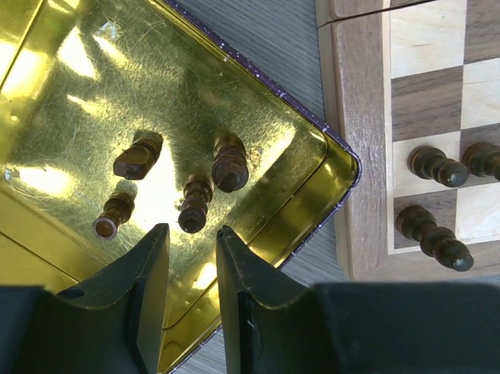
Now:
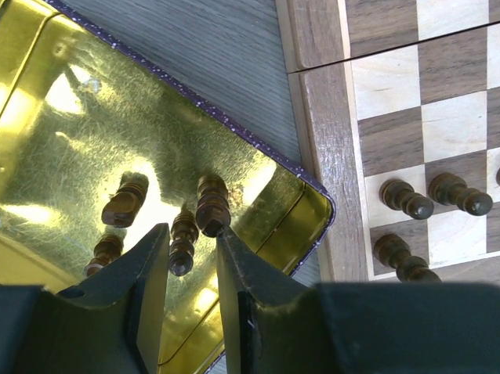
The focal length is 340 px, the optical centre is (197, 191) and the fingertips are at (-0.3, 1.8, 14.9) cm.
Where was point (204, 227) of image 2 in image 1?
[220, 181]
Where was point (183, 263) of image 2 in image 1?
[196, 219]
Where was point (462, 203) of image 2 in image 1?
out of view
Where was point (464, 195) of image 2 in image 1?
out of view
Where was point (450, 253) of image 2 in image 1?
[478, 230]
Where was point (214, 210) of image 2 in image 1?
[232, 164]
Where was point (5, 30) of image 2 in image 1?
out of view
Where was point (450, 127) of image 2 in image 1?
[493, 90]
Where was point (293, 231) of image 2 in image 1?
[311, 198]
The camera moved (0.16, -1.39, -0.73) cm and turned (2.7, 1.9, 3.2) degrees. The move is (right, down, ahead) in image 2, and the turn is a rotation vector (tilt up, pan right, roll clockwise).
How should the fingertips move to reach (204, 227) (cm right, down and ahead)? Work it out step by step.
Match in image 1: (220, 181)
Lens distortion: small
Corrected for the turn = (220, 181) rotated by (-2.7, -1.9, -3.2) degrees = (209, 196)
Shift in y = 196 - 227 = -31 px
Pixels from centre = 196 - 191 = 5 px
Depth = (focal length × move down - pixels from centre × move ahead) / shift = (340 × (-1.39) - 5 × (-0.73)) / (-31) = (-472.6 - (-3.65)) / (-31) = -468.95 / (-31) = 15.1 cm
Right of the camera = (x - centre x) × depth / focal length = (204 - 197) × 15.1 / 340 = 0.3 cm
Down from the camera = (y - centre y) × depth / focal length = (227 - 191) × 15.1 / 340 = 1.6 cm
From the fingertips = (right, down, depth) - fingertips = (0.3, 1.6, 15.1) - (-0.3, 1.8, 14.9) = (0.6, -0.2, 0.2) cm
Between the fingers? yes
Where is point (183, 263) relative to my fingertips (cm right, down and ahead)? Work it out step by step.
Match in image 1: (196, 219)
Lens distortion: small
Corrected for the turn = (196, 219) rotated by (-2.7, -1.9, -3.2) degrees = (187, 236)
Shift in y = 236 - 263 = -27 px
Pixels from centre = 236 - 191 = 45 px
Depth = (focal length × move down - pixels from centre × move ahead) / shift = (340 × (-1.39) - 45 × (-0.73)) / (-27) = (-472.6 - (-32.85)) / (-27) = -439.75 / (-27) = 16.3 cm
Right of the camera = (x - centre x) × depth / focal length = (183 - 197) × 16.3 / 340 = -0.7 cm
Down from the camera = (y - centre y) × depth / focal length = (263 - 191) × 16.3 / 340 = 3.5 cm
From the fingertips = (right, down, depth) - fingertips = (-0.7, 3.5, 16.3) - (-0.3, 1.8, 14.9) = (-0.4, 1.7, 1.4) cm
Between the fingers? no
